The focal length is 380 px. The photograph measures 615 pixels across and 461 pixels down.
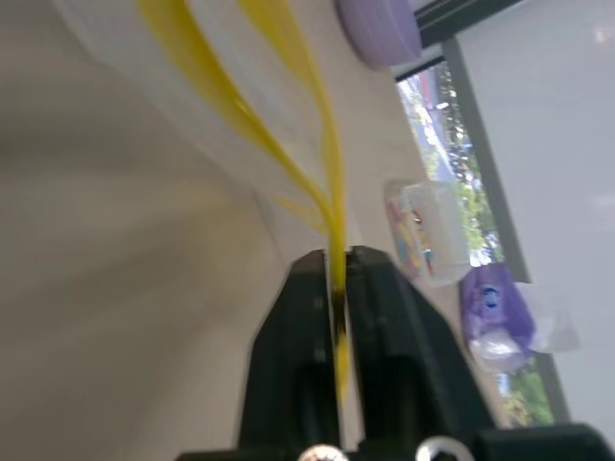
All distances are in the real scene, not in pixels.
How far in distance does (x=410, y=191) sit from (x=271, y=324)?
313 millimetres

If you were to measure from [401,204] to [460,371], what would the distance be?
303 millimetres

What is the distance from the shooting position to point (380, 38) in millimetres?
366

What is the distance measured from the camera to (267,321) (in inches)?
2.92

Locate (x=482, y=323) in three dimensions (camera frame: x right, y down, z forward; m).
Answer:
(0.190, 0.102, 0.401)

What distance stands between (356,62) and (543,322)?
1.101ft

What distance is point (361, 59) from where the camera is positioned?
40.1cm

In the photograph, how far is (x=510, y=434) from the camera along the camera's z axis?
53 mm

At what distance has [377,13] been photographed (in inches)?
13.59

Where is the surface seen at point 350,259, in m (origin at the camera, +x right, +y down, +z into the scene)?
(0.011, 0.007, 0.087)

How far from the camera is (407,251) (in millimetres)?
345

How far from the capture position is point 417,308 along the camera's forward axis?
0.071m

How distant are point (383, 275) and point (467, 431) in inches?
1.22

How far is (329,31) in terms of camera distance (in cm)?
34.4

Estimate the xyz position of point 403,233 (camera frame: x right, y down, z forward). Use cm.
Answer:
(9.0, 0.6, 34.5)

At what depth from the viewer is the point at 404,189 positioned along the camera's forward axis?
1.202 feet
